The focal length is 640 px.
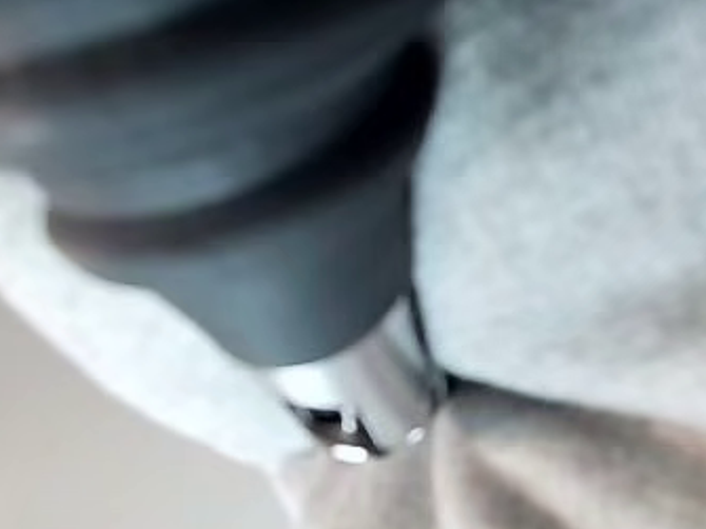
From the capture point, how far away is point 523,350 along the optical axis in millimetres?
80

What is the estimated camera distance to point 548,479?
8.2 cm

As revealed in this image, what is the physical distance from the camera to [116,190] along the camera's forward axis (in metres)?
0.064

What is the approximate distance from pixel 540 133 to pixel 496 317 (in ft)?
0.077

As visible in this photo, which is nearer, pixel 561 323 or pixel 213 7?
pixel 213 7

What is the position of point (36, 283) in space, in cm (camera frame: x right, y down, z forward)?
(-4.4, 0.3, 9.6)

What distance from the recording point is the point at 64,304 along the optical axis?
9.7 cm

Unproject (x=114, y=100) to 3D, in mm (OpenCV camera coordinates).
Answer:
(-20, -14, 58)

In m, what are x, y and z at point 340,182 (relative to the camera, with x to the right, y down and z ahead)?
(-0.001, -0.008, 0.063)

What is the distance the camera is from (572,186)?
0.236 ft

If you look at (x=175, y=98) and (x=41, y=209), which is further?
(x=41, y=209)

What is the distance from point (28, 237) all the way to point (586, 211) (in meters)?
0.072

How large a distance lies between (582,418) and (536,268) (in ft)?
0.077

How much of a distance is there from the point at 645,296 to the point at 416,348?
0.031m

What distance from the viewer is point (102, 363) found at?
3.97 inches

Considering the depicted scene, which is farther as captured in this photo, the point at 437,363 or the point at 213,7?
the point at 437,363

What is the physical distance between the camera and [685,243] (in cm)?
7.2

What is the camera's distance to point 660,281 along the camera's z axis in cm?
7.3

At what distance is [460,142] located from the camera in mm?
73

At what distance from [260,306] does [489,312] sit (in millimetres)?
29

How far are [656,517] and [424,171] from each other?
0.053 metres
